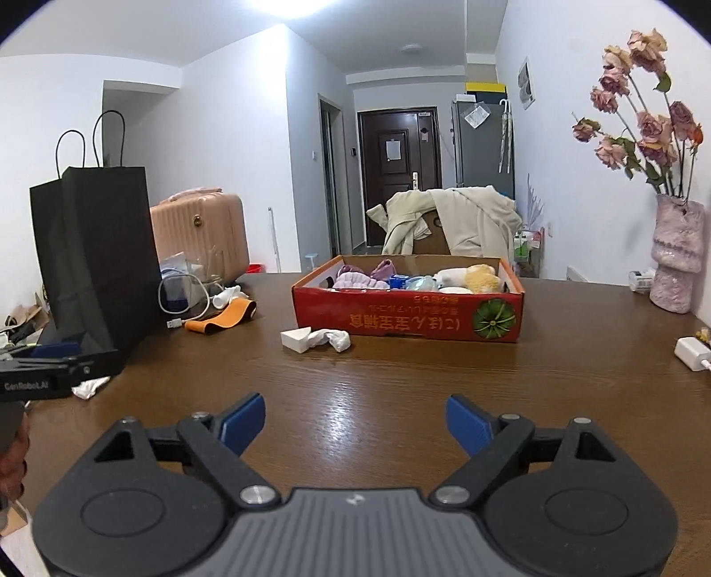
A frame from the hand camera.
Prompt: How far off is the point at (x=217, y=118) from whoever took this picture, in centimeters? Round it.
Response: 261 cm

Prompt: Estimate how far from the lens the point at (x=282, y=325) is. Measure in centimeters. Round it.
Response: 53 cm

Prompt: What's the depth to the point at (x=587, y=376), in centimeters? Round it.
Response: 32 cm

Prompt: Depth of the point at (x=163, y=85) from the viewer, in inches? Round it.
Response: 92 in

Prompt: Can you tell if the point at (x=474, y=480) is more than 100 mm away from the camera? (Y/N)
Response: N

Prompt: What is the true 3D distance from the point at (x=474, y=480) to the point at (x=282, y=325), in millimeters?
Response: 497 mm

